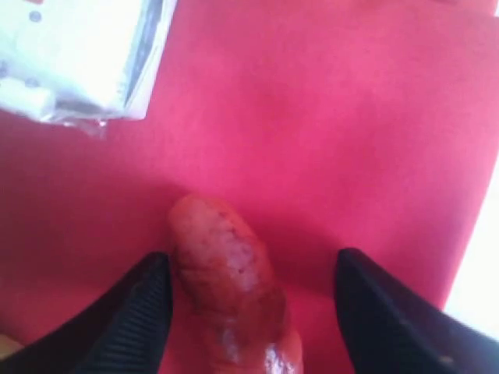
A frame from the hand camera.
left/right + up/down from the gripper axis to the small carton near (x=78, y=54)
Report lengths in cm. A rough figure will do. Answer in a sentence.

For the TCP to aim directly at the small carton near (x=78, y=54), the required in-plane correction is 4 cm left and 7 cm up.

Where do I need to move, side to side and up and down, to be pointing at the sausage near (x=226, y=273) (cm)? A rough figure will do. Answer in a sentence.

To face the sausage near (x=226, y=273) head-on, the hand should translate 1 cm left and 1 cm up.

